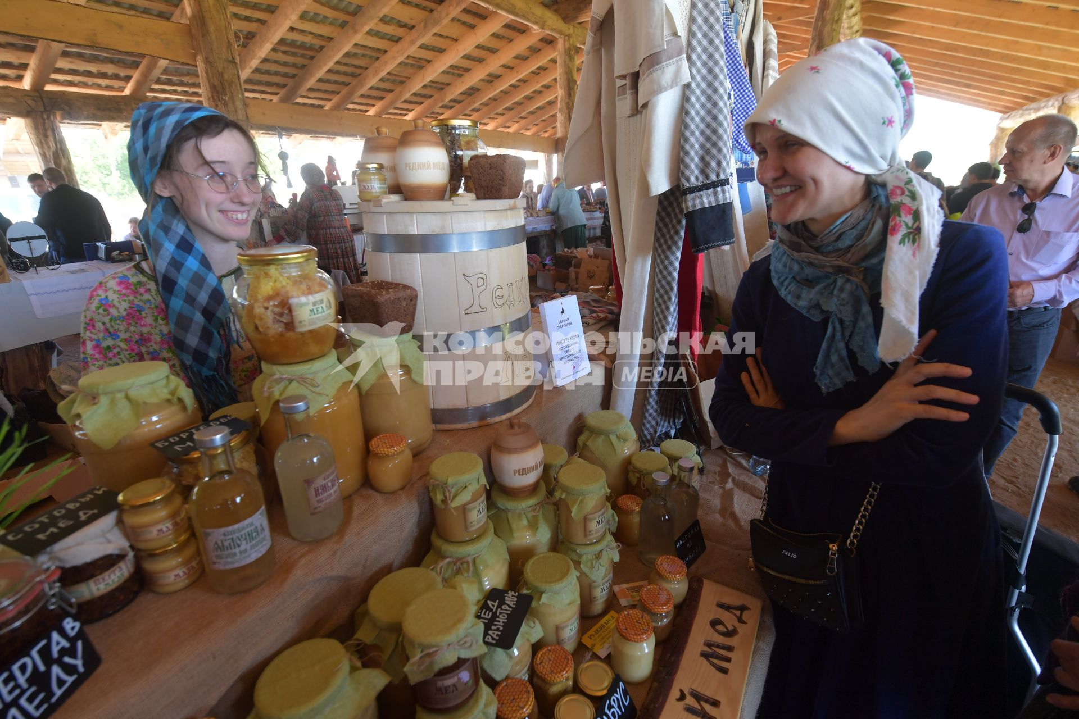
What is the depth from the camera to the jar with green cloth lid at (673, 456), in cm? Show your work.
Edges: (669, 439), (697, 488)
Real size across the view ≈ 19.1 cm
Size in pixels = sqrt((697 - 669)^2 + (488 - 439)^2) = 56 px
Focal length ≈ 470 px
Distance = focal length * real size / size in pixels = 470 * 19.1 / 56 = 160.3 cm
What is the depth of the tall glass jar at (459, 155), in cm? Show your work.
Edges: (449, 118), (470, 192)
Real size across the view ≈ 24.5 cm
Size in pixels = sqrt((470 - 449)^2 + (192 - 118)^2) = 77 px
Distance = focal length * real size / size in pixels = 470 * 24.5 / 77 = 149.5 cm
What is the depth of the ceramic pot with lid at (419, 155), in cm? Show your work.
Edges: (418, 120), (425, 200)
Real size across the view ≈ 22.1 cm
Size in pixels = sqrt((425 - 418)^2 + (200 - 120)^2) = 80 px
Distance = focal length * real size / size in pixels = 470 * 22.1 / 80 = 129.8 cm
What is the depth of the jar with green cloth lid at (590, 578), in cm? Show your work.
Edges: (608, 530), (583, 616)
Real size across the view ≈ 22.9 cm
Size in pixels = sqrt((608 - 583)^2 + (616 - 530)^2) = 90 px
Distance = focal length * real size / size in pixels = 470 * 22.9 / 90 = 119.6 cm
